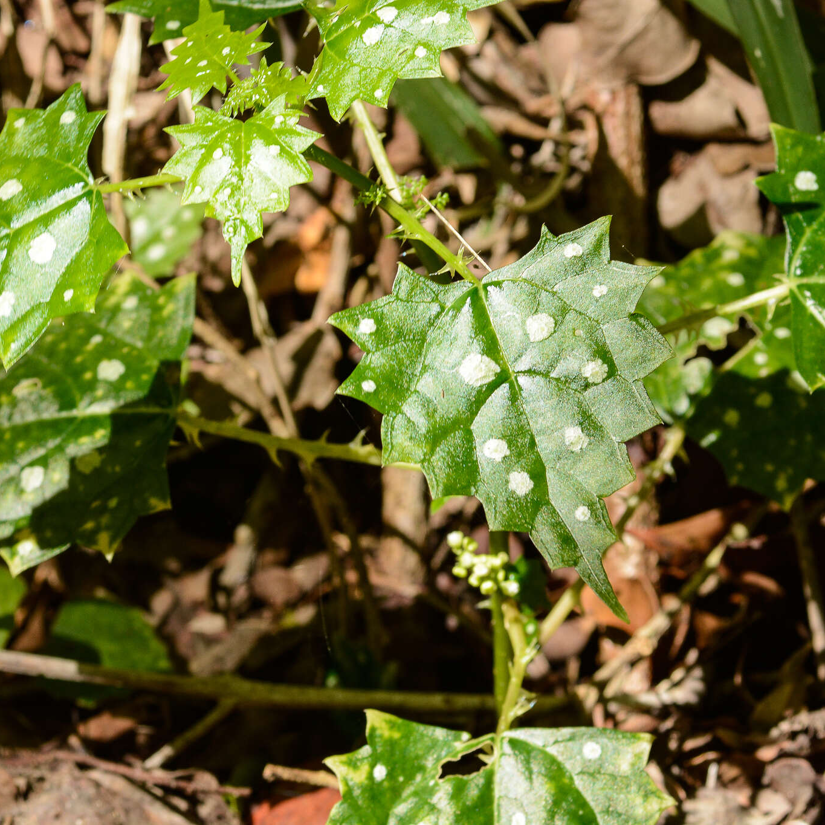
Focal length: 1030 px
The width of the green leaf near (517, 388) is 9.6 centimeters.
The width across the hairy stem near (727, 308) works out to 0.4 centimeters.
